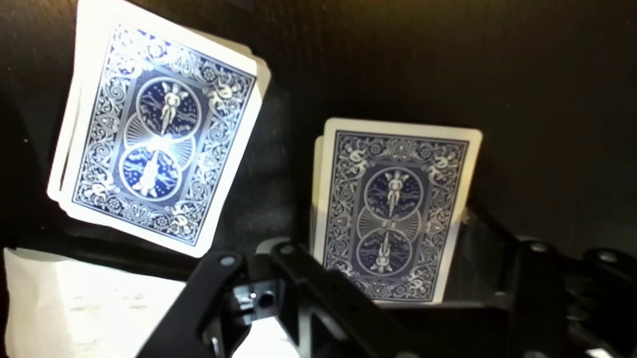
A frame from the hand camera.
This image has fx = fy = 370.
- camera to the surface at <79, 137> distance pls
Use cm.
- The surface at <79, 137> appears at a camera distance of 14.6 cm.
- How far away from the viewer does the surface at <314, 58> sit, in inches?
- The camera is separated from the surface at <314, 58> by 5.5 in.
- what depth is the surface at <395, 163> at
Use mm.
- The estimated depth of the surface at <395, 163> from the camera is 142 mm.
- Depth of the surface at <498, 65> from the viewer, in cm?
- From the lens, the surface at <498, 65> is about 13.9 cm away.
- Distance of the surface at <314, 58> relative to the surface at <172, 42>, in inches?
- The actual distance between the surface at <172, 42> and the surface at <314, 58> is close to 2.1 in.
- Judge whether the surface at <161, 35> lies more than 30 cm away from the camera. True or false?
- false
